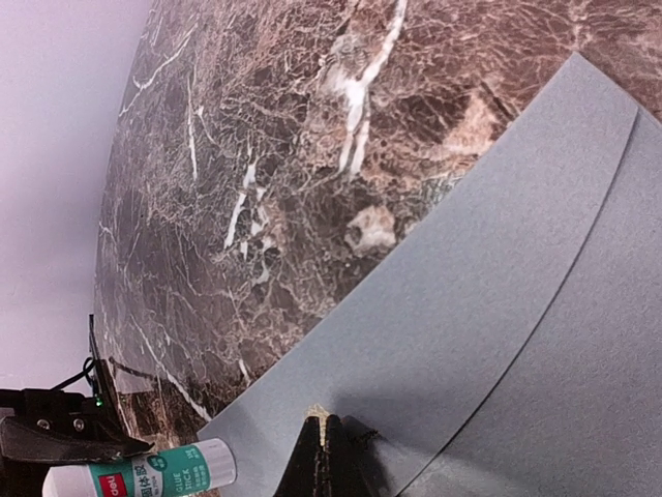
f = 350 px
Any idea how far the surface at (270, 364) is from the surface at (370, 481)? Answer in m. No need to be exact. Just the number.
0.06
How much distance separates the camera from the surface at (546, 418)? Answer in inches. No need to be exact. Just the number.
2
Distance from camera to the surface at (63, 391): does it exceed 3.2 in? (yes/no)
Yes
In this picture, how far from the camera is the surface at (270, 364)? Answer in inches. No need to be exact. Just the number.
5
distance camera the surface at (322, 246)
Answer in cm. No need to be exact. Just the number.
11
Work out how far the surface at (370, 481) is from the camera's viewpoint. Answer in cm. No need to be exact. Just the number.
8
